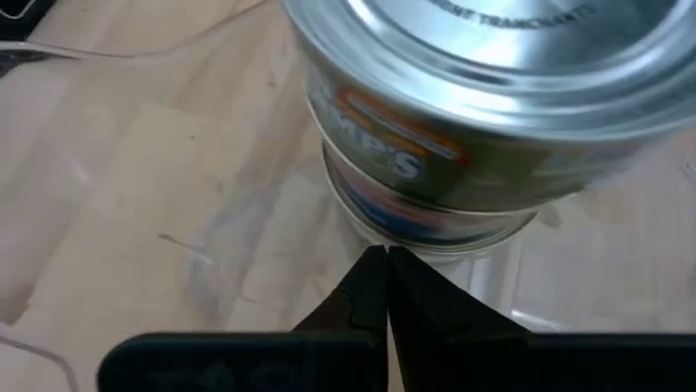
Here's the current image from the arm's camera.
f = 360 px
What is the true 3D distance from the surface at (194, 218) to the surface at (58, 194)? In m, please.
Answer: 0.072 metres
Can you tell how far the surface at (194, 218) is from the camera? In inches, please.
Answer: 6.6 inches
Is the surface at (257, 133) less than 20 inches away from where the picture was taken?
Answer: yes
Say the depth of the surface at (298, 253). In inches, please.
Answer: 6.3 inches
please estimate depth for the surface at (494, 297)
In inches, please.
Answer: 5.9 inches
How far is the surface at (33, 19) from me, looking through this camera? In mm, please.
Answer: 208 millimetres
